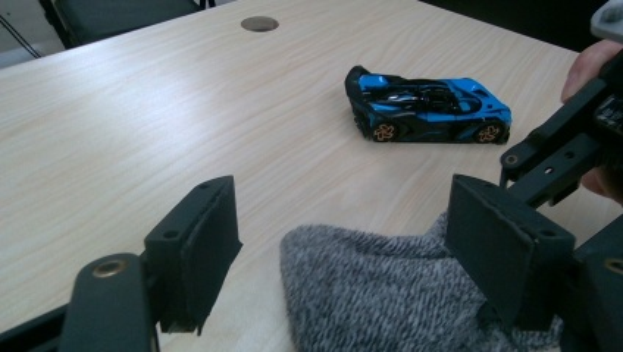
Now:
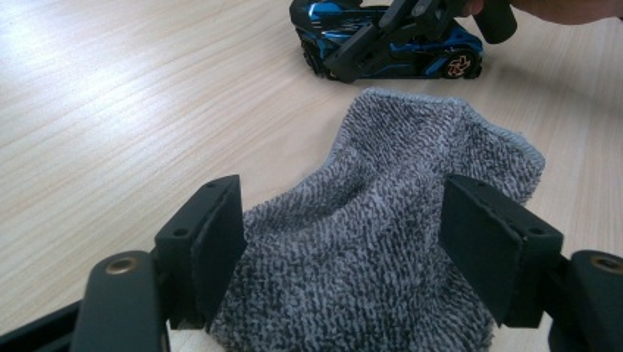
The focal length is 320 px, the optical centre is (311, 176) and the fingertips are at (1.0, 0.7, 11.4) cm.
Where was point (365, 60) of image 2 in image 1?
[406, 129]
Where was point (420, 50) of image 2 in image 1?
[454, 121]
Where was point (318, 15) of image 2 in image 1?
[368, 89]
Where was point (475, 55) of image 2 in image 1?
[503, 125]
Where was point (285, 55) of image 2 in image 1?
[341, 116]
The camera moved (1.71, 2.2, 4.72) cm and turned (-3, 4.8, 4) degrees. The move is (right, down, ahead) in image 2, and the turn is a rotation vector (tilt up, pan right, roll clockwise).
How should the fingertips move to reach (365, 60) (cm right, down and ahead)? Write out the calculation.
Match in image 1: (406, 129)
Lens distortion: small
With the camera's turn undone = (406, 129) rotated by (3, -4.8, -4) degrees = (374, 107)
Parallax in y = 107 - 60 = 47 px
Pixels from centre = 107 - 176 = -69 px
Depth = (focal length * move down - pixels from centre * move ahead) / parallax = (320 * 2.2 - (-69) * 4.72) / 47 = (704 - (-325.68)) / 47 = 1029.68 / 47 = 21.9 cm
Right of the camera = (x - centre x) * depth / focal length = (365 - 311) * 21.9 / 320 = 3.7 cm
Down from the camera = (y - centre y) * depth / focal length = (60 - 176) * 21.9 / 320 = -7.9 cm
Offset = (right, down, depth) - fingertips = (3.7, -7.9, 21.9) - (1.0, 0.7, 11.4) = (2.7, -8.6, 10.5) cm
Would closing now pinch that exact spot? no
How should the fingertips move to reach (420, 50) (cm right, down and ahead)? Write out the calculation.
Match in image 1: (454, 121)
Lens distortion: small
With the camera's turn undone = (454, 121) rotated by (3, -4.8, -4) degrees = (420, 97)
Parallax in y = 97 - 50 = 47 px
Pixels from centre = 97 - 176 = -79 px
Depth = (focal length * move down - pixels from centre * move ahead) / parallax = (320 * 2.2 - (-79) * 4.72) / 47 = (704 - (-372.88)) / 47 = 1076.88 / 47 = 22.9 cm
Right of the camera = (x - centre x) * depth / focal length = (420 - 311) * 22.9 / 320 = 7.8 cm
Down from the camera = (y - centre y) * depth / focal length = (50 - 176) * 22.9 / 320 = -9.0 cm
Offset = (right, down, depth) - fingertips = (7.8, -9.0, 22.9) - (1.0, 0.7, 11.4) = (6.8, -9.7, 11.5) cm
Would closing now pinch that exact spot? no
